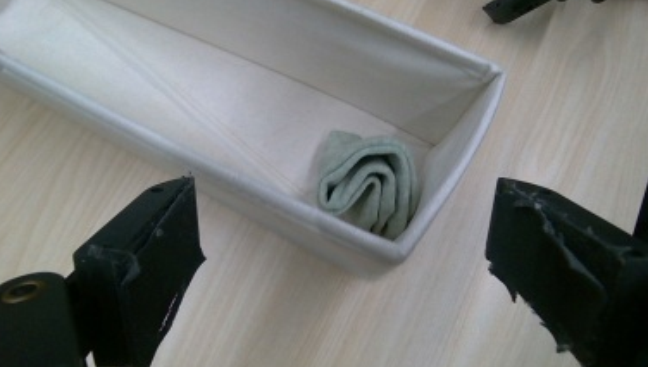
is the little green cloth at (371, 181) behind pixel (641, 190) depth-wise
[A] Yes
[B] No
[B] No

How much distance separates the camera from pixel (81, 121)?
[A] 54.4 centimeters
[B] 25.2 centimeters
[B] 25.2 centimeters

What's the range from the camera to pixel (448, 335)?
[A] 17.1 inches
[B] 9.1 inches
[B] 9.1 inches

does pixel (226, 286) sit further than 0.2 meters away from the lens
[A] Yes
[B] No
[A] Yes

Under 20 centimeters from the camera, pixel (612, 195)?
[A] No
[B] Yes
[A] No

